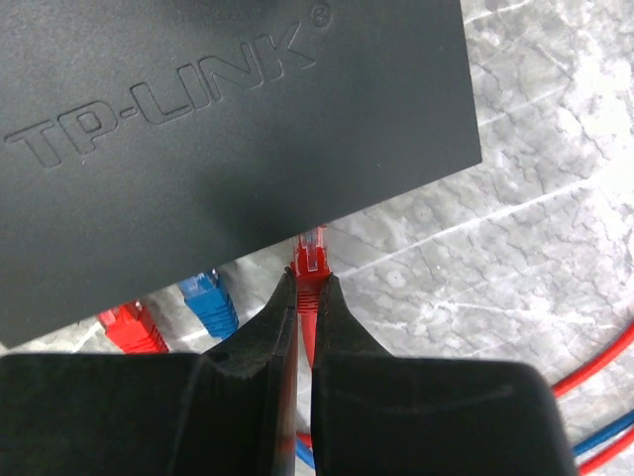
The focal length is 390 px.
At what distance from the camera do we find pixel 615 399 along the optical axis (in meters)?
0.24

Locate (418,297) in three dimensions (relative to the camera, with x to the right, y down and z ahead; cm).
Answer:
(4.2, 2.7, 17.3)

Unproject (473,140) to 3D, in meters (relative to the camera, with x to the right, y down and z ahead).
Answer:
(0.045, -0.029, 0.117)

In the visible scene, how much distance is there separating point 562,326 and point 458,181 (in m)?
0.11

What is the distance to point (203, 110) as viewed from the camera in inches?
3.91

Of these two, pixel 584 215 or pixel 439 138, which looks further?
pixel 584 215

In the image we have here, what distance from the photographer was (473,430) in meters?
0.03

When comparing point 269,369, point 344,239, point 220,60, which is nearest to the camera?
point 269,369

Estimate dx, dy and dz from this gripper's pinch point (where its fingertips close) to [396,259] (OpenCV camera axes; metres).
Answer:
(0.035, -0.009, 0.012)

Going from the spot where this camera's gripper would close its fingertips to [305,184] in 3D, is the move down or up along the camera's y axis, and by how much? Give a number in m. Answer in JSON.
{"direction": "up", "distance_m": 0.033}

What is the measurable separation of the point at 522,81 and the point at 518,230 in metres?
0.06

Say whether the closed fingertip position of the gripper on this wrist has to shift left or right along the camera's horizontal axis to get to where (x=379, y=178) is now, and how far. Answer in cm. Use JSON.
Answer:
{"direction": "right", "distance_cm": 2.2}

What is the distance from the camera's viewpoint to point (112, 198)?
10.5 centimetres

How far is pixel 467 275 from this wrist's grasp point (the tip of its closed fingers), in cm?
7.2

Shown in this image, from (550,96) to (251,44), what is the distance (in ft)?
0.36

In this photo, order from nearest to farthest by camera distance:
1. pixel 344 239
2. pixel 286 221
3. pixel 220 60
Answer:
pixel 220 60 → pixel 286 221 → pixel 344 239

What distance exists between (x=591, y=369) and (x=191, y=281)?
0.22 metres

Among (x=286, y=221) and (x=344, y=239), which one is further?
(x=344, y=239)

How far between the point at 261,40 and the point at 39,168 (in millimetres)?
65

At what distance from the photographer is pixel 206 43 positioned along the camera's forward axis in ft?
0.30

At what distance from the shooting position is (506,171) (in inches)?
5.99

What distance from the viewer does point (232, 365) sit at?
0.222ft

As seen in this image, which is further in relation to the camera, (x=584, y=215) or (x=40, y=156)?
(x=584, y=215)

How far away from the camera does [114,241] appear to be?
0.11 meters

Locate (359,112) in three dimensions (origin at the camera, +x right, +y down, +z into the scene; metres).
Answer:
(0.009, -0.034, 0.107)

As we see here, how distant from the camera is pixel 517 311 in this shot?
18.8 centimetres
